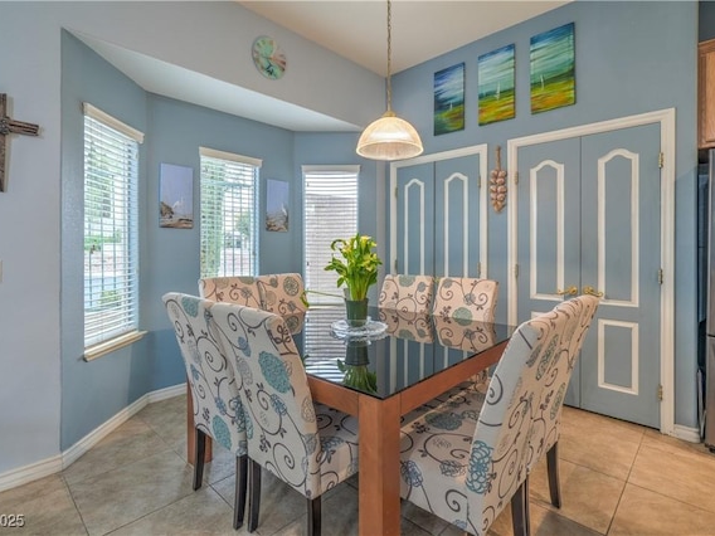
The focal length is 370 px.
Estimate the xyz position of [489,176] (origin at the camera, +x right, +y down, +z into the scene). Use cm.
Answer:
(118, -82, 330)

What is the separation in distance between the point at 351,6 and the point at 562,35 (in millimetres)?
1662

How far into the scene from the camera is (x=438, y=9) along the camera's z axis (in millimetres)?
2924

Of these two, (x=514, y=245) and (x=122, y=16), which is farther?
(x=514, y=245)

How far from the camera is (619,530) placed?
1.62m

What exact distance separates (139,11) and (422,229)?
282 cm

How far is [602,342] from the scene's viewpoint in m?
2.75

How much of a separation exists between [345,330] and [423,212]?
2062 mm

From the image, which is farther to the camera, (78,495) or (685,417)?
(685,417)

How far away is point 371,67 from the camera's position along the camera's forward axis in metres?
3.88

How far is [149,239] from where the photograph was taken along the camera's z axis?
3018mm

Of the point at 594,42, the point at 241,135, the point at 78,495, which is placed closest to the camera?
the point at 78,495

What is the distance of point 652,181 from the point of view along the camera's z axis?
2.52m

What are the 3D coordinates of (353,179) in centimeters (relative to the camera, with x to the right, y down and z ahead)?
(-5, -97, 404)

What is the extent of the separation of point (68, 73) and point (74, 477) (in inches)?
90.5

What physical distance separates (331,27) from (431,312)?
8.39 feet

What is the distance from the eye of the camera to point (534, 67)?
3030 millimetres

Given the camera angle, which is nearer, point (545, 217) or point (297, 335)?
point (297, 335)

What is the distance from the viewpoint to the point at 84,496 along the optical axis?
1863 mm

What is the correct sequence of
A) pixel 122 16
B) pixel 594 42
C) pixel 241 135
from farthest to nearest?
pixel 241 135 → pixel 594 42 → pixel 122 16

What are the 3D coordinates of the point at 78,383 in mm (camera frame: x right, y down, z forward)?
(-1712, 708, 2252)

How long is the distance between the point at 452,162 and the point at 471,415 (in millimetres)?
2575

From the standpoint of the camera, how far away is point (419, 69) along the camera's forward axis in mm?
3805
